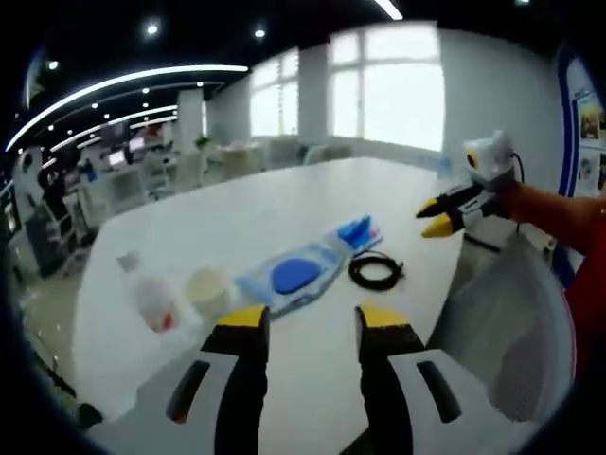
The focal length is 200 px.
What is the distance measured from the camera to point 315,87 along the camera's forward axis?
8.847 feet

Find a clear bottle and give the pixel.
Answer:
[151, 300]

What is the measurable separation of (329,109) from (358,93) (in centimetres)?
53.8

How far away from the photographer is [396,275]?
371 mm

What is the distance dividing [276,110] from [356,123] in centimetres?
178.2

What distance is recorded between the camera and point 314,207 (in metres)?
0.731

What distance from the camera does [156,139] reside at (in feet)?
12.785

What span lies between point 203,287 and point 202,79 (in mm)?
5683

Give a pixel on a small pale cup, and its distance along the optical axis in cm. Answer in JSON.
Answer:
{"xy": [206, 287], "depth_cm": 24.8}

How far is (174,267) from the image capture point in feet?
1.286

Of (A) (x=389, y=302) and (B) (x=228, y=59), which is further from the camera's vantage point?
(B) (x=228, y=59)

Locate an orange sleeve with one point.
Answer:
(554, 210)

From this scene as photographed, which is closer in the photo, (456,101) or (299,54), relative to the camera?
(456,101)

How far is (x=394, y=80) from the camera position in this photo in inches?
74.48

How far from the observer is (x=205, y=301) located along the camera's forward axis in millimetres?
226

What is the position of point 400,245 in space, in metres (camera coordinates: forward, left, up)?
(0.491, -0.235, -0.059)

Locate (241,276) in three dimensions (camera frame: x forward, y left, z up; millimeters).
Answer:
(353, 130, -100)

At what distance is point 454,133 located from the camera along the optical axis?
1.632 m

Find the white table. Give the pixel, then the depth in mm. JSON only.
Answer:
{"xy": [284, 194], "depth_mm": 855}

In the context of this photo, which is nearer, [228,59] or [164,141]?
[228,59]

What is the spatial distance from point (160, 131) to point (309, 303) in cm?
601.9

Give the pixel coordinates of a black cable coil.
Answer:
(376, 272)
